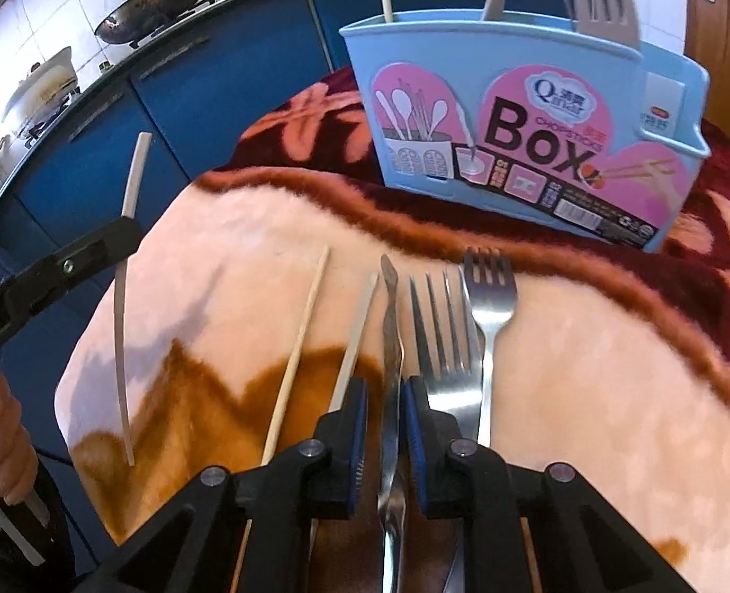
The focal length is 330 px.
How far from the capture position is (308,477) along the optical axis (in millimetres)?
70

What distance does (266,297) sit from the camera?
172 mm

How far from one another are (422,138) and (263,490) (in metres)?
0.169

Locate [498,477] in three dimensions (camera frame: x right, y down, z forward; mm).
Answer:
(31, 42, 62)

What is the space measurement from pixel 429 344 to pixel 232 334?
0.104 m

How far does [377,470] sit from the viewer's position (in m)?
0.110

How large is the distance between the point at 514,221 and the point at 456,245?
0.038 meters

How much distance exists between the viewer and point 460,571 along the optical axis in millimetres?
80

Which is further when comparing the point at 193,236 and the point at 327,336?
the point at 193,236

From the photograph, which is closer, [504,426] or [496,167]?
[504,426]

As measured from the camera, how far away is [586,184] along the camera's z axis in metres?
0.123

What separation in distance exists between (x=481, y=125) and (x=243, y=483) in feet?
0.544

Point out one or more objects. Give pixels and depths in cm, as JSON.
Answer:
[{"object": "box", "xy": [520, 116], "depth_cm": 11.6}, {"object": "metal knife", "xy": [391, 338], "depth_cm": 13.9}]

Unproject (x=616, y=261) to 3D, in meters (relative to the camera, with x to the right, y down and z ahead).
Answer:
(0.129, -0.019, 0.130)

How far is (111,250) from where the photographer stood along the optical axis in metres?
0.110

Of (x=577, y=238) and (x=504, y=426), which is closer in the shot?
(x=504, y=426)

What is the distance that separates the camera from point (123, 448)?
0.467ft

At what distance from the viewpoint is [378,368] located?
0.134 meters
